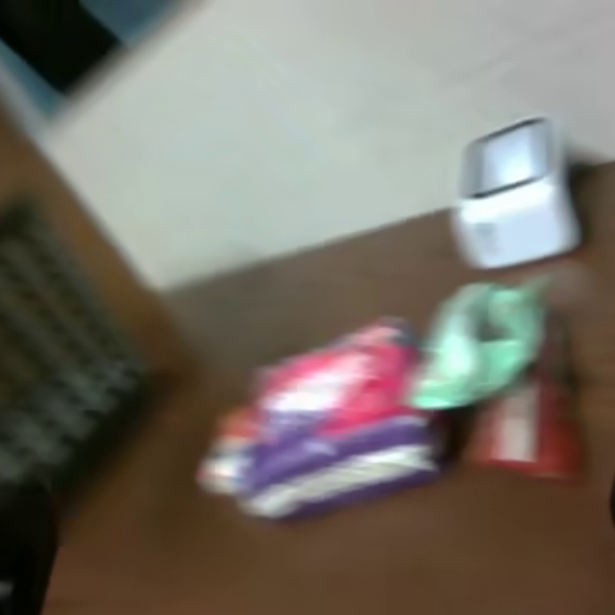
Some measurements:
the white desktop scanner sideways correction (centimetres; count left as positive): -16.3
forward reach from the fingertips to the white desktop scanner (centimetres): 38.1
